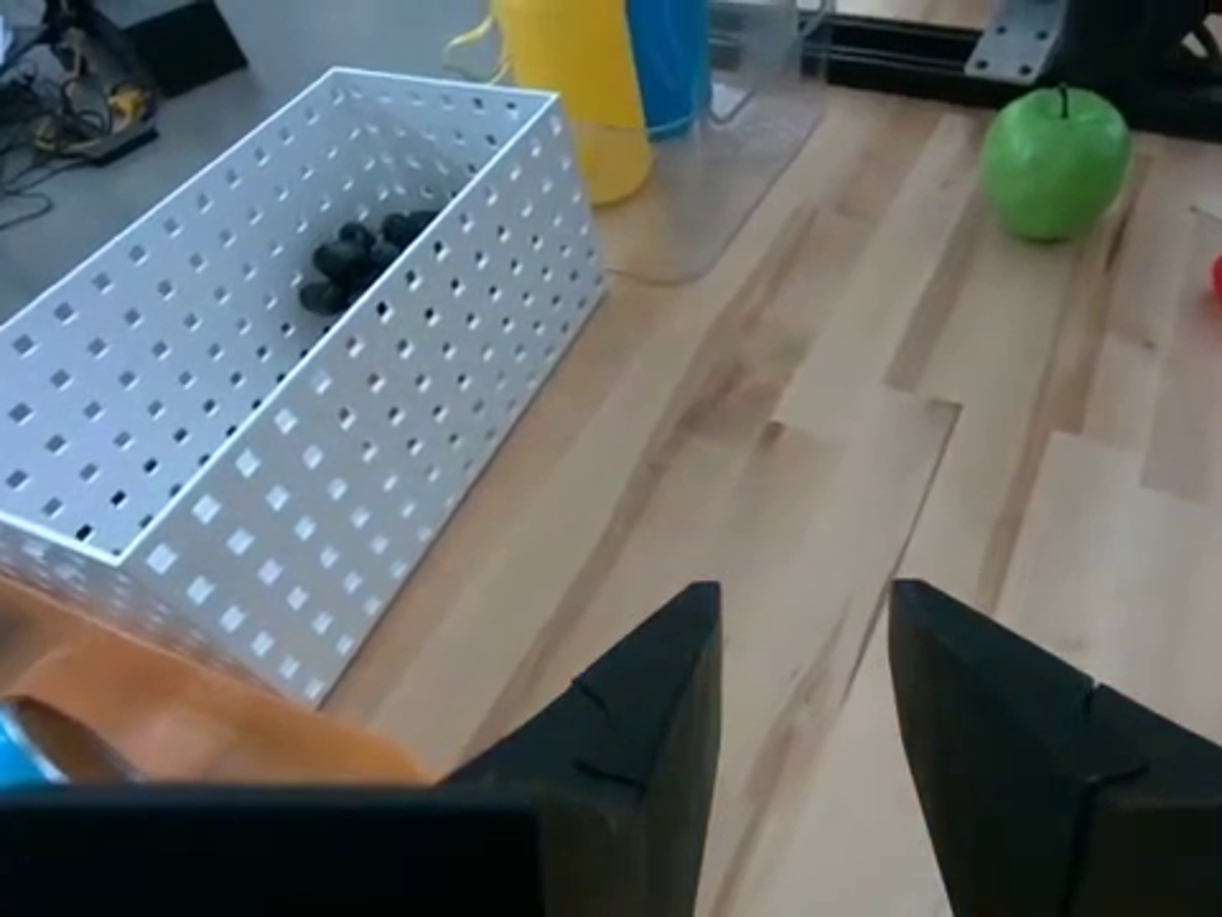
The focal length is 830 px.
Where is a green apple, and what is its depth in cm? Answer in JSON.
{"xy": [1060, 136], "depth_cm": 43.9}
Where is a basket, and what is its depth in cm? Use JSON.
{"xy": [245, 441], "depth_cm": 27.7}
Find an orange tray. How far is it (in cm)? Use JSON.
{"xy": [199, 727], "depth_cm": 34.2}
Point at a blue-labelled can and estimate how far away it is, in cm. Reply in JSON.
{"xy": [24, 747], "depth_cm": 25.4}
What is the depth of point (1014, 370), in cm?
42.8
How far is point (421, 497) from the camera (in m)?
0.37
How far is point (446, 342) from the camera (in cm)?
36.6
